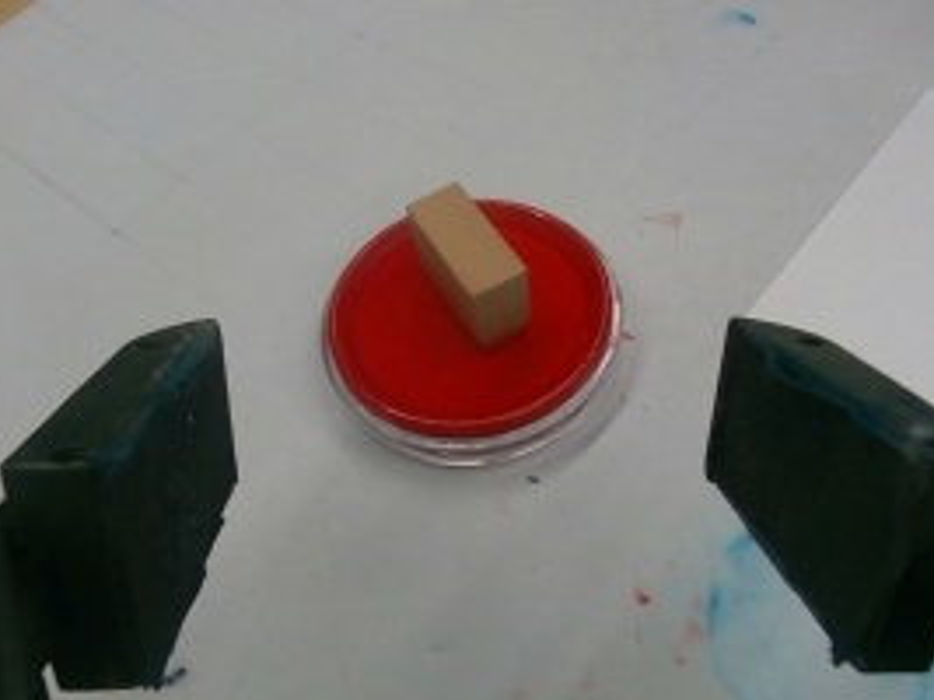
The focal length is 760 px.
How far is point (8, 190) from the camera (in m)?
0.278
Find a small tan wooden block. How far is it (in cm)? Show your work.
Position in the image: (473, 264)
Edges: (429, 196), (518, 330)
Size in pixels = sqrt((518 - 429)^2 + (330 - 196)^2) = 161 px
Real size: about 4.0 cm
Depth = focal length * real size / size in pixels = 760 * 4.0 / 161 = 18.9 cm
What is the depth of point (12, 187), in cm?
27.8
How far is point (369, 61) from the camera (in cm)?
28.0
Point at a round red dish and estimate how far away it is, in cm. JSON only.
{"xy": [428, 376], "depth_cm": 19.4}
